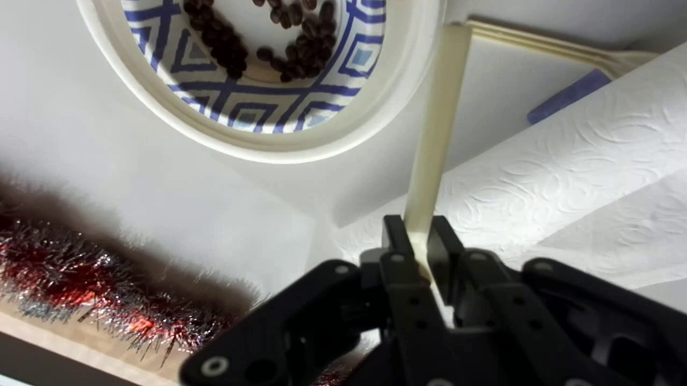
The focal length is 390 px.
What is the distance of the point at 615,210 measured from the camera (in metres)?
0.317

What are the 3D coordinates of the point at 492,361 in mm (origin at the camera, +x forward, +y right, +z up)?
(87, 32, -36)

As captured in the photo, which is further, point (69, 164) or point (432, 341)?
point (69, 164)

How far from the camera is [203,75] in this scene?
0.258m

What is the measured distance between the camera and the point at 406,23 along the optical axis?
0.770 ft

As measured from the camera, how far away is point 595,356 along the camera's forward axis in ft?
0.340

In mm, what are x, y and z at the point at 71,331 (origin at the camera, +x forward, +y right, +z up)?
(482, -336, -166)

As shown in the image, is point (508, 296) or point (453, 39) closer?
point (508, 296)

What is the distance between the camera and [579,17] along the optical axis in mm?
240

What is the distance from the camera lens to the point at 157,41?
23.5 centimetres

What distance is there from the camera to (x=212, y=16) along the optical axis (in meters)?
0.249

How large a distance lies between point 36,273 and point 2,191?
8.7 cm

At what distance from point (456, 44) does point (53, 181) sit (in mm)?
378

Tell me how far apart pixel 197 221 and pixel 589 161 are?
0.317 meters

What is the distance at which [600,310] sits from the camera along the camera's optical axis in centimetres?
10.3

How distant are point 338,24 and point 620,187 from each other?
211 millimetres

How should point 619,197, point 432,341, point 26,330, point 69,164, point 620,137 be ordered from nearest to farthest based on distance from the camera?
point 432,341 < point 620,137 < point 619,197 < point 69,164 < point 26,330

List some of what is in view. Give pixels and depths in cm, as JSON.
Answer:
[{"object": "spoon", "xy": [437, 129], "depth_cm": 14.1}]
